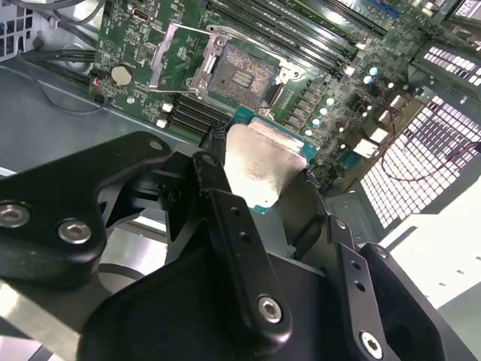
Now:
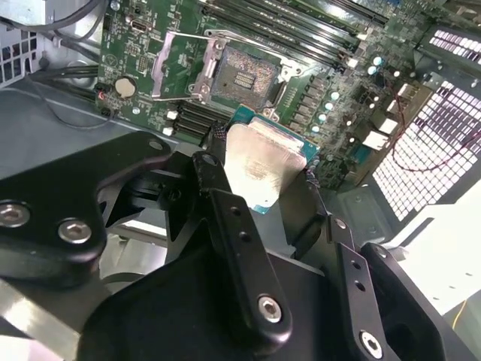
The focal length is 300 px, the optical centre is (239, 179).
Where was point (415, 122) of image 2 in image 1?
[404, 133]
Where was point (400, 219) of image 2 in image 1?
[385, 226]
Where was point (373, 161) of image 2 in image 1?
[361, 168]
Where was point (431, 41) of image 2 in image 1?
[426, 57]
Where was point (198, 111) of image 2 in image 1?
[193, 106]
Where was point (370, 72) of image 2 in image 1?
[365, 81]
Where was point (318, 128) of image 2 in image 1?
[311, 132]
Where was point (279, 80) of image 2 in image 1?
[277, 81]
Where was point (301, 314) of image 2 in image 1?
on the gripper
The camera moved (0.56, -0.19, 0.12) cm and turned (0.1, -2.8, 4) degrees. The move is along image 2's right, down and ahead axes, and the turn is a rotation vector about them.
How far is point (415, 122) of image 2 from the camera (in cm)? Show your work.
Same point in image 1: (404, 133)
Lens distortion: small
With the camera's turn undone = (404, 133) rotated by (-0.1, 2.8, -4) degrees = (420, 120)
Shift in x = 420 − 415 = 5 px, too small to triangulate
Depth by eye ≈ 28.4 cm
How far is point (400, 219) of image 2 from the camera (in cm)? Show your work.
Same point in image 1: (385, 226)
Lens distortion: small
With the camera's turn undone = (385, 226) rotated by (-0.1, 2.8, -4) degrees = (407, 217)
Shift in x = 407 − 400 = 7 px, too small to triangulate
Depth by eye ≈ 26.6 cm
